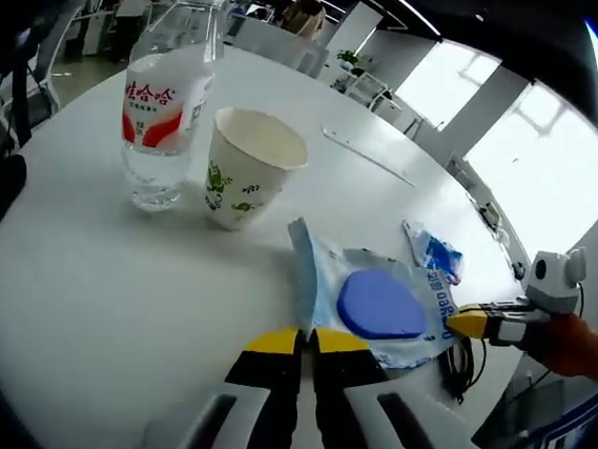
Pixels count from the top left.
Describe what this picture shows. A gripper with yellow tips reaches over a white table holding a plastic bottle, a patterned paper cup and a light-coloured packet with a blue rounded patch, while another yellow-tipped gripper reaches in from the right.
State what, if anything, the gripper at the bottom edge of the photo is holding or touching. The yellow-tipped gripper at the bottom is at the edge of a light-coloured packet and appears to be touching or gripping it.
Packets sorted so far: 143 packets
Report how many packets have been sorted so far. So far, 143 packets have been sorted.
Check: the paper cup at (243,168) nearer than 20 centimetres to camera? Yes.
